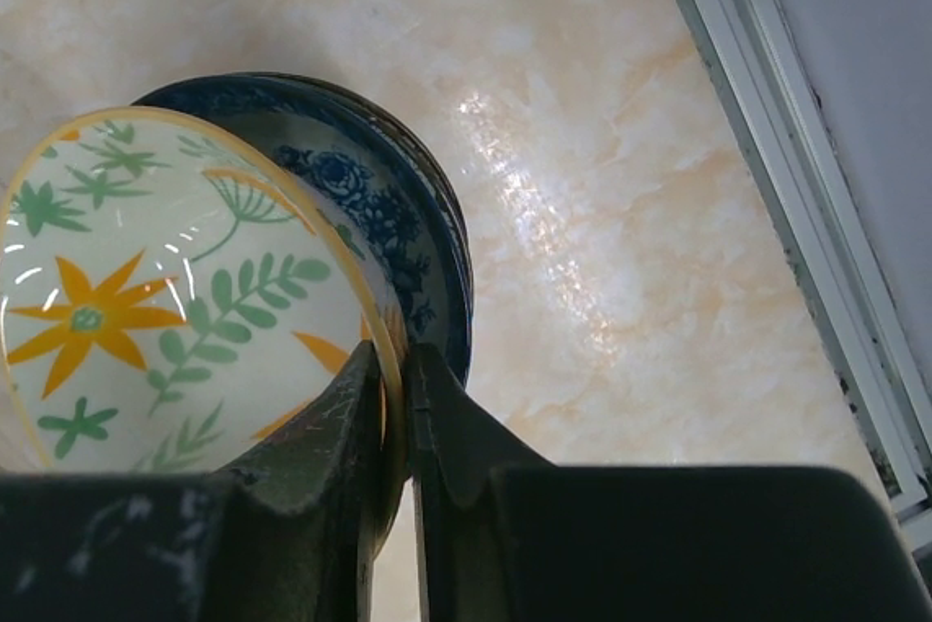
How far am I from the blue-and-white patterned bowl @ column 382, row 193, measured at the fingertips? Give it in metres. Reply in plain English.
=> 0.037 m, roughly.
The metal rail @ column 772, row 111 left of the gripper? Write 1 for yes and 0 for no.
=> 0
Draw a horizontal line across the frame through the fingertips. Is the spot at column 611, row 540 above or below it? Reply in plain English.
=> In the frame, the spot at column 611, row 540 is below the fingertips.
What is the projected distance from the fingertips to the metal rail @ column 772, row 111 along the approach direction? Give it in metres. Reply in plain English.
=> 0.148 m from the fingertips.
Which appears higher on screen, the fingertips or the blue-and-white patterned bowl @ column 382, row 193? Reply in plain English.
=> The blue-and-white patterned bowl @ column 382, row 193 is higher in the picture.
